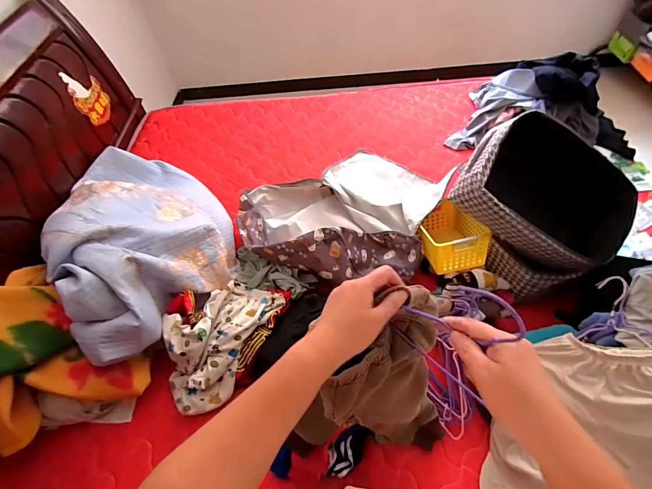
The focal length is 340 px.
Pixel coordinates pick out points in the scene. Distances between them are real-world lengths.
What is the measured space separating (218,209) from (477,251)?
925mm

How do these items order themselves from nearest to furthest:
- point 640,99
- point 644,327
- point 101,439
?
point 644,327
point 101,439
point 640,99

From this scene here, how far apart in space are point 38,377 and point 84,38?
129.7cm

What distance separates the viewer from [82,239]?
0.927m

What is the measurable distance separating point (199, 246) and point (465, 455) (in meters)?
0.960

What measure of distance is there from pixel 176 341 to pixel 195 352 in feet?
0.209

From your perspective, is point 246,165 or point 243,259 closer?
point 243,259

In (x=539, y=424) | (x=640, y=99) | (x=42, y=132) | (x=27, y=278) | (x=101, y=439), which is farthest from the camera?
(x=640, y=99)

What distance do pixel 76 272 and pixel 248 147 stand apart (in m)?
0.919

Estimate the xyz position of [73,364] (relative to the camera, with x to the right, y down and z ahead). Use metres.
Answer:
(-0.670, 0.319, 0.910)

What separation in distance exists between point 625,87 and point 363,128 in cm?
179.1

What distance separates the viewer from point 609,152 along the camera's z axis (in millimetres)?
1362

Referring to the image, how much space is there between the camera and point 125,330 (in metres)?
0.884

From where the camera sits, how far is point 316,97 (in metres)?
1.696

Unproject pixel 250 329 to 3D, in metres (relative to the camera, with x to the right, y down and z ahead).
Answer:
(-0.219, 0.249, 1.000)

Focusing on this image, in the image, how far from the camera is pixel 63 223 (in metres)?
0.992

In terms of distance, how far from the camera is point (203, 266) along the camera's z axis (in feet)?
3.702

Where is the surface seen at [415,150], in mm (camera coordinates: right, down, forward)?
(385, -404, 1477)

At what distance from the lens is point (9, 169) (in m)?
1.070

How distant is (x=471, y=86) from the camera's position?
1.670 m

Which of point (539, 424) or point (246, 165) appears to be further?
point (246, 165)

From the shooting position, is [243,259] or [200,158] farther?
[200,158]

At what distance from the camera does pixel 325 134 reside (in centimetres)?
157.7
